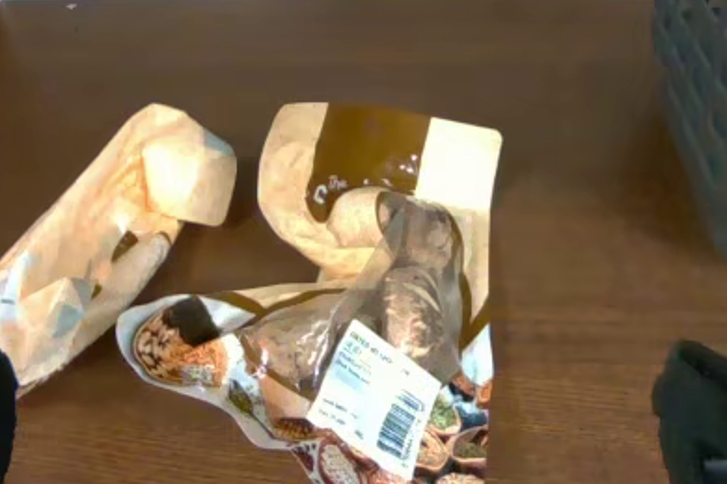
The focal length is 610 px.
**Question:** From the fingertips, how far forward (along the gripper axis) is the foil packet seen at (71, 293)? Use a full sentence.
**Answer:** For the fingertips to be even with the foil packet seen at (71, 293), the arm must advance 128 millimetres.

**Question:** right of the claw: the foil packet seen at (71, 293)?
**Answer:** no

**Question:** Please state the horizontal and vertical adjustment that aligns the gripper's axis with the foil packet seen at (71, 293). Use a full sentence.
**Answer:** The in-plane displacement from the gripper axis to the foil packet seen at (71, 293) amounts to 117 millimetres left and 84 millimetres down.

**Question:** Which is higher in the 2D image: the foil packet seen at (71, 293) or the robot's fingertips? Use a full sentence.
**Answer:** The foil packet seen at (71, 293) is higher in the 2D image.

